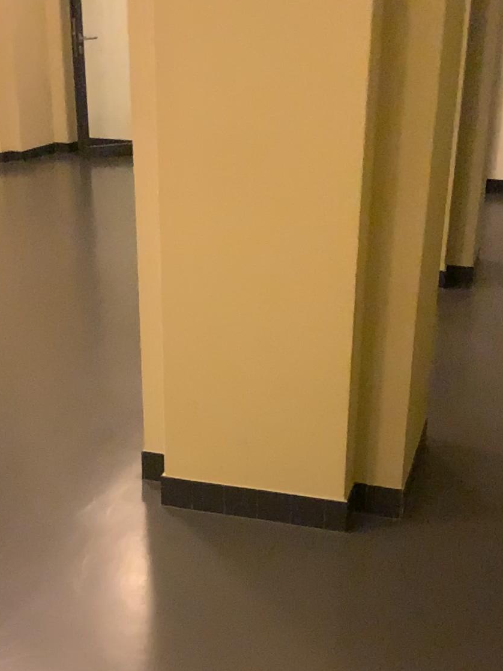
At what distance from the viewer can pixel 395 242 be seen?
248 centimetres

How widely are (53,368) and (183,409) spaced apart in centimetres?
128

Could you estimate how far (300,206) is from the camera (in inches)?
95.5

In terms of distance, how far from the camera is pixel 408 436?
2694 millimetres

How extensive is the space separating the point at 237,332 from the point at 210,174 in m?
0.42

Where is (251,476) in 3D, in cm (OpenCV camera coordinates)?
(0, 40, 271)

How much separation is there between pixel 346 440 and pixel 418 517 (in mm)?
357

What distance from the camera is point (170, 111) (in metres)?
2.50

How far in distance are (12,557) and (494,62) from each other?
354cm

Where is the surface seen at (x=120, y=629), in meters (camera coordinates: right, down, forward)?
(-0.31, 0.70, 2.22)

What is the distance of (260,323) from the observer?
8.37 ft

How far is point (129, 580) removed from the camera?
242cm

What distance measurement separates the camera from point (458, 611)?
2.30 metres

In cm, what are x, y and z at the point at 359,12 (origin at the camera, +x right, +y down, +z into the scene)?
(24, -73, 223)

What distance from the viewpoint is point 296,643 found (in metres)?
2.18

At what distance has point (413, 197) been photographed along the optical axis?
8.02 ft
